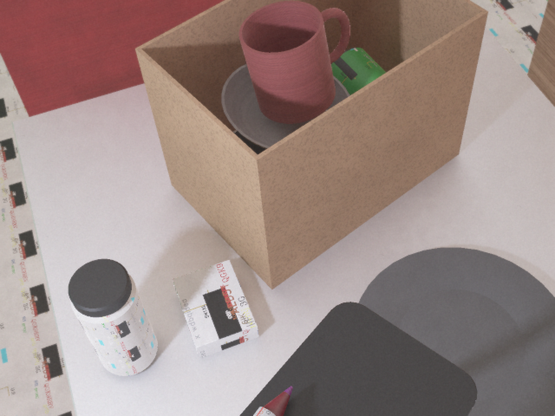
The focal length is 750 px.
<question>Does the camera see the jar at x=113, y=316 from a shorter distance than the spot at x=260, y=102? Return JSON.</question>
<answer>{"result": true}</answer>
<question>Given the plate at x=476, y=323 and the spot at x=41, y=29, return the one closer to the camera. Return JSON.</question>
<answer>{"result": "plate at x=476, y=323"}</answer>
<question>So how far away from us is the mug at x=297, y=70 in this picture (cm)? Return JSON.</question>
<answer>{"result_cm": 74.0}</answer>
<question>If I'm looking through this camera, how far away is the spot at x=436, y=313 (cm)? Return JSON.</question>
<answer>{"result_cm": 80.1}</answer>
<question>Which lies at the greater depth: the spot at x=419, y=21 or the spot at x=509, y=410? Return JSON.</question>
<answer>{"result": "spot at x=419, y=21"}</answer>
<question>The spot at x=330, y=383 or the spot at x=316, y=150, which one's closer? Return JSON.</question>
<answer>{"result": "spot at x=330, y=383"}</answer>
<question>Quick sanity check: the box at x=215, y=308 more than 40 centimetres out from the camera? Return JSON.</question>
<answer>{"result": true}</answer>
